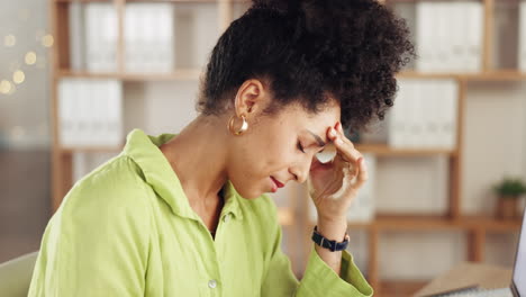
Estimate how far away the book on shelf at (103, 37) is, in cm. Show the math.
Edges: (101, 3), (101, 71)
Physical size ≈ 36.1 cm
Size in the image = 71 − 3 = 68 px
Focal length ≈ 660 px
Distance from the camera = focal length × physical size / size in the image = 660 × 36.1 / 68 = 350.4 cm
